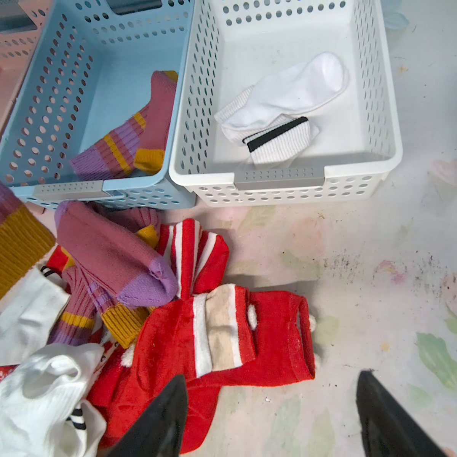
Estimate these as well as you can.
Ignoring left-right and up-down, how far ahead of the fingers along the tool axis is the white basket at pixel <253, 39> (centimeters)? Don't use digits. Forty-two centimetres
Lateral offset, tool tip to the white sock at pixel <24, 324> (centimeters)? Don't use digits. Left by twenty-seven centimetres
How far should I advance the hand so its fingertips are level with the white sock at pixel <24, 324> (centimeters)? Don't use digits. Fifteen centimetres
Determine the vertical component, in the gripper camera image, of the white basket's offset from the gripper's pointing line. Use centimeters. Don't use digits. Up by seventeen centimetres
From the wrist camera, does the white basket show up left or right of the gripper? Left
